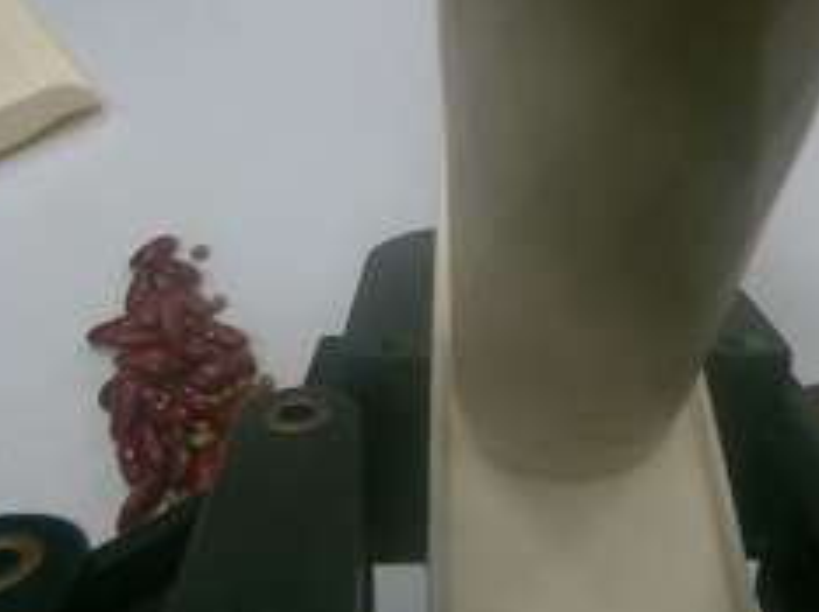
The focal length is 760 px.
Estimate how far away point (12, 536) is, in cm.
6.1
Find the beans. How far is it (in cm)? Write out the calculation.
Pixel: (166, 389)
Edges: (103, 390), (255, 368)
Apparent size = √((255 − 103)² + (390 − 368)²) = 154 px
Real size ≈ 4.1 cm
Distance from the camera = focal length × real size / apparent size = 760 × 4.1 / 154 = 20.2 cm
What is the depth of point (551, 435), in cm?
7.5
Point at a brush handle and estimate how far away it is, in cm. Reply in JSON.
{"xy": [649, 145], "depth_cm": 5.1}
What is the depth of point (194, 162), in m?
0.257
